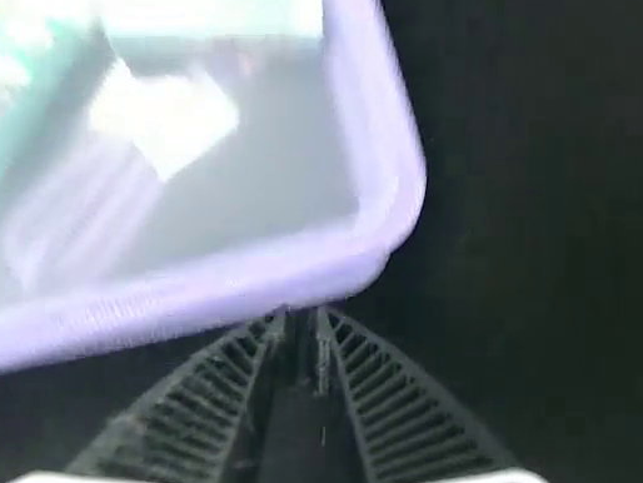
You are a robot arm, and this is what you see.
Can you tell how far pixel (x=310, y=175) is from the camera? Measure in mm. 174 millimeters.
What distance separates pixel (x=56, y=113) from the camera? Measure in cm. 17.1 centimeters.
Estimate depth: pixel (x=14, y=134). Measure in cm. 16.6 centimeters.
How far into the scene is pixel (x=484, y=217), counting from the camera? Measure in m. 0.175 meters.
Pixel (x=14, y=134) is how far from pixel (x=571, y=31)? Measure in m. 0.179 meters.
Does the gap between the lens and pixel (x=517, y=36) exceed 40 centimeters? No.
